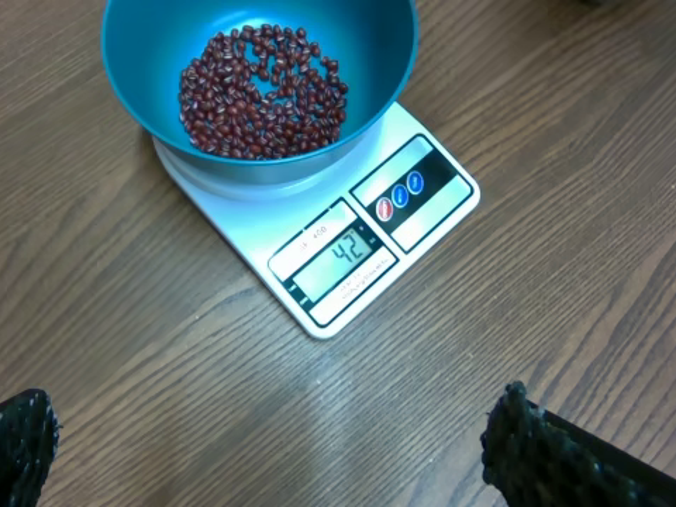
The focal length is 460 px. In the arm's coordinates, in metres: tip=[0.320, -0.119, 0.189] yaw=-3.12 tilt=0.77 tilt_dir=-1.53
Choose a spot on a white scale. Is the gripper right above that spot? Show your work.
White scale: pixel (331, 231)
Going straight down, the gripper lands at: (283, 408)
Error right in the image ≈ 0.030 m
Error up in the image ≈ 0.107 m
Image right, in the arm's axes = (cos(yaw), sin(yaw)) = (cos(-3.12), sin(-3.12)) = (-1.000, -0.022)
Image up, in the arm's axes = (-sin(yaw), cos(yaw)) = (0.022, -1.000)
Move = error right * image right + error up * image up = 0.030 * (-1.000, -0.022) + 0.107 * (0.022, -1.000) = (-0.028, -0.108) m
New position = tip + move = (0.320, -0.119) + (-0.028, -0.108) = (0.292, -0.227) m
Length of the move = sqrt((-0.028)^2 + (-0.108)^2) = 0.112 m
Lined up (within 0.02 m)? 0.112 >= 0.02, so no
